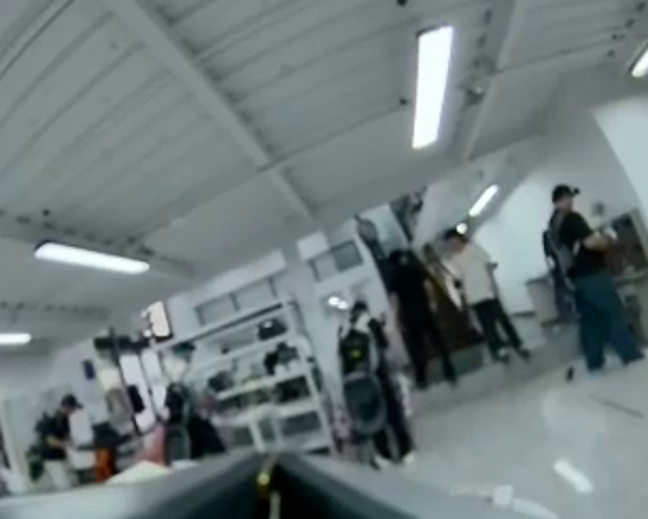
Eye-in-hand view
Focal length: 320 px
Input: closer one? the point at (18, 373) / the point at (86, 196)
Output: the point at (86, 196)
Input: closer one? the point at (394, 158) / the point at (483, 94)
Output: the point at (483, 94)
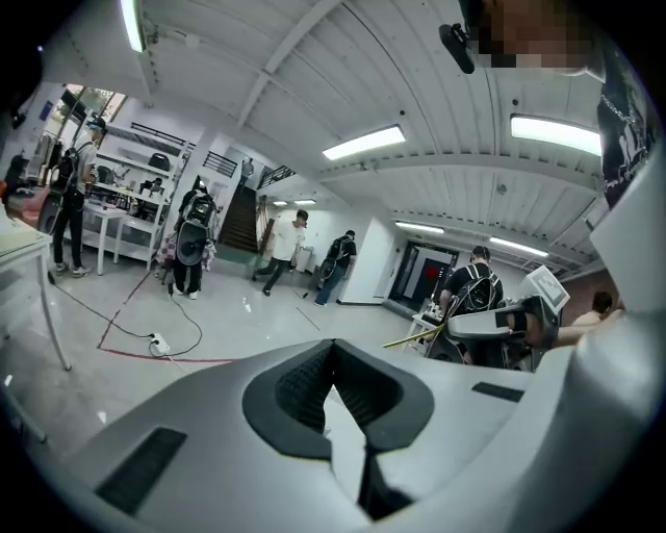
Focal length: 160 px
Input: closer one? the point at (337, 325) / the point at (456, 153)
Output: the point at (456, 153)
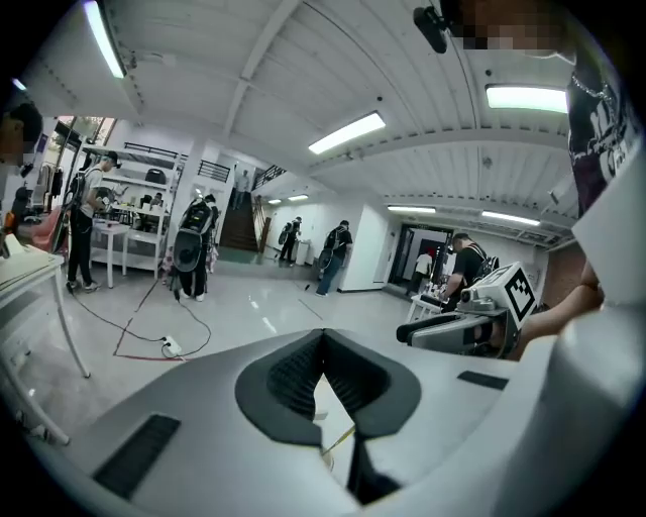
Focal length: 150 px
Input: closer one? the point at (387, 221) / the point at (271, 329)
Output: the point at (271, 329)
